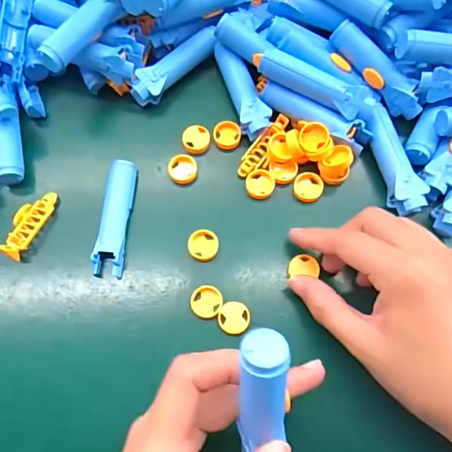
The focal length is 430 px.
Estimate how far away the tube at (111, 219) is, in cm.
28.1
